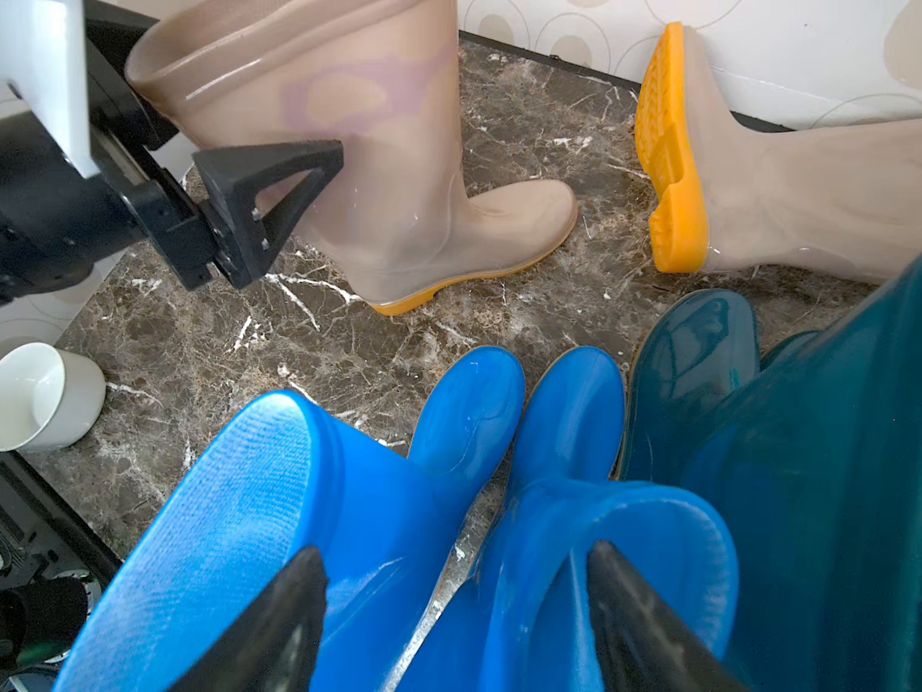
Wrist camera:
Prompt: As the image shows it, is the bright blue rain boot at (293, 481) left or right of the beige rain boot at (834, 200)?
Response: left

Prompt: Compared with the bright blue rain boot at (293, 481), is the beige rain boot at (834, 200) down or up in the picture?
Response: up

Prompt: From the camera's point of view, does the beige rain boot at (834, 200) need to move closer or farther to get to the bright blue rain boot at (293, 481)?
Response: closer

